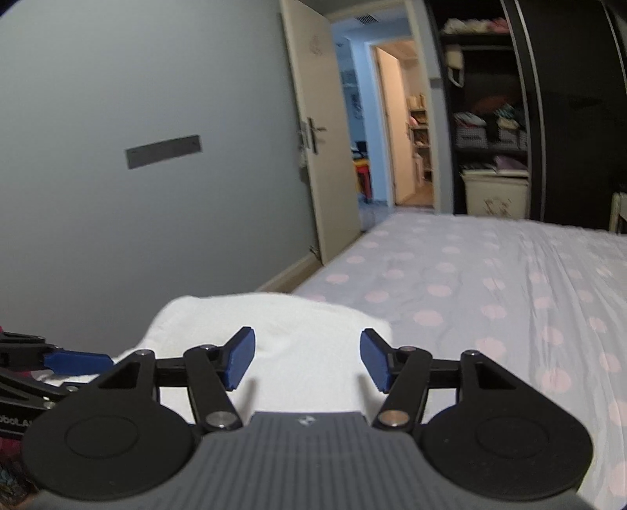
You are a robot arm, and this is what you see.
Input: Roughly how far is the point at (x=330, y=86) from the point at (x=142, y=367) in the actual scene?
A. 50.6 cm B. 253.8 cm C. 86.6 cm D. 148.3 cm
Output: B.
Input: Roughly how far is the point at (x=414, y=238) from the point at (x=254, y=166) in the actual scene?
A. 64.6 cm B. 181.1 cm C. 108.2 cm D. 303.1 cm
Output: C.
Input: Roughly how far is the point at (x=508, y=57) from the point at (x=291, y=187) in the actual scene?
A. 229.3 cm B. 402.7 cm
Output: A.
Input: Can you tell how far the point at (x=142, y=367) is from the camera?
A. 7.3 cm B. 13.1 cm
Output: A.
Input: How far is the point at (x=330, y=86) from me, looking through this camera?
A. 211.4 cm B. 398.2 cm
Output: A.
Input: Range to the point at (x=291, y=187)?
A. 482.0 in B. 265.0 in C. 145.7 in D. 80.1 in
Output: D.
